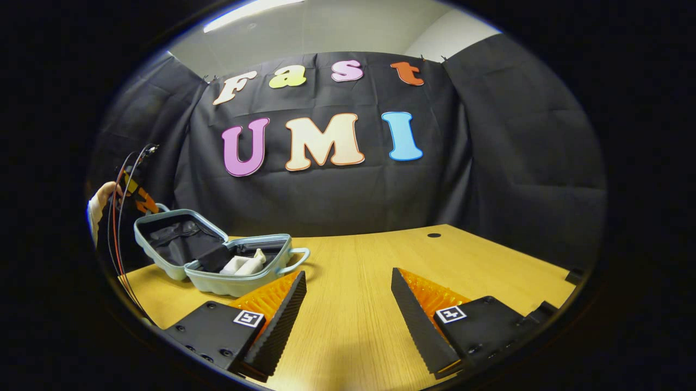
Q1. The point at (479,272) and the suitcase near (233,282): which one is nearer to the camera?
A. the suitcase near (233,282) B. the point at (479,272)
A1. A

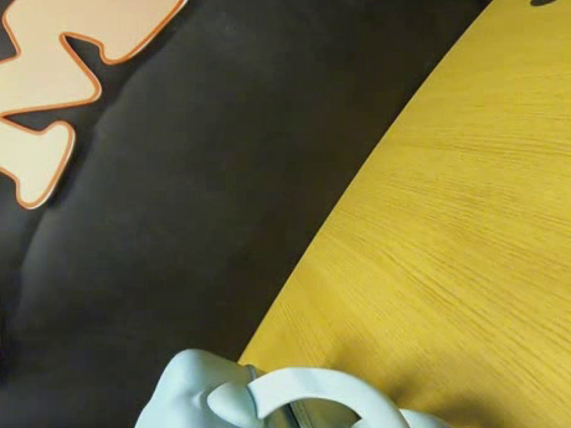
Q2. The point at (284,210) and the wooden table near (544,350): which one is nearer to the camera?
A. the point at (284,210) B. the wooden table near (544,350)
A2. B

